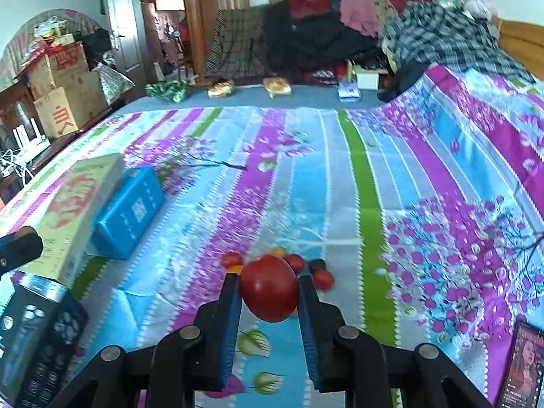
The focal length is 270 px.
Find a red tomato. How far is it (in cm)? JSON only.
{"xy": [268, 279], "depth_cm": 10.9}
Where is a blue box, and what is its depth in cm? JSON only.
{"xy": [135, 201], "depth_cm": 42.7}
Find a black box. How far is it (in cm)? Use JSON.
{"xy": [58, 324], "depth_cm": 23.8}
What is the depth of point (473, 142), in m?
0.494
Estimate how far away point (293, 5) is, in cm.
118.5
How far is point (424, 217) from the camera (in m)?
0.438
